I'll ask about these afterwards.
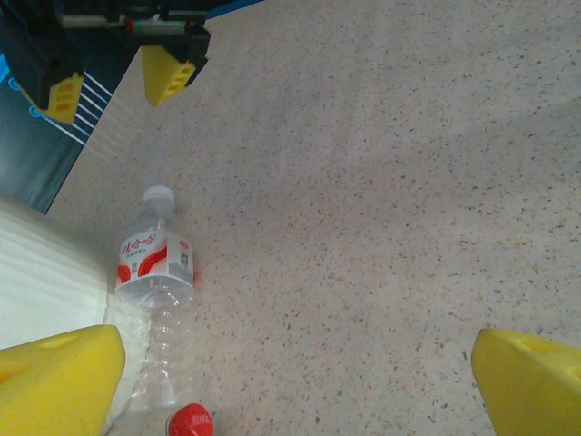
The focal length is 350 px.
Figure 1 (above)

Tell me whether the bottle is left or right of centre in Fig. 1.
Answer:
left
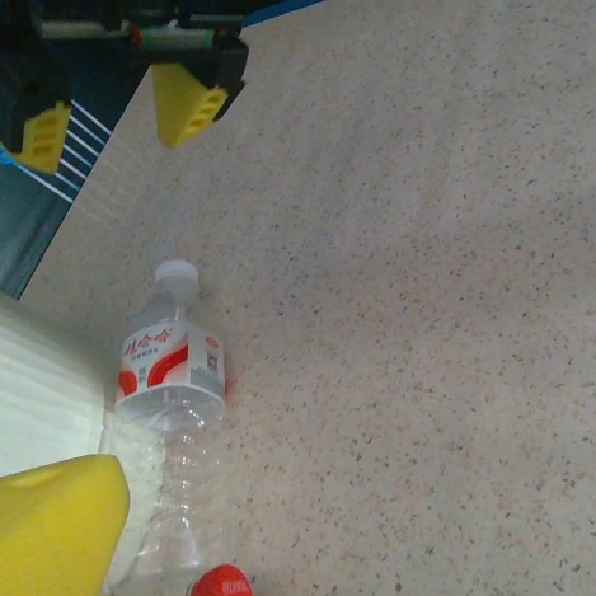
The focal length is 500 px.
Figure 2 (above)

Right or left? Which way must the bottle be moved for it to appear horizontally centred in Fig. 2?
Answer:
right
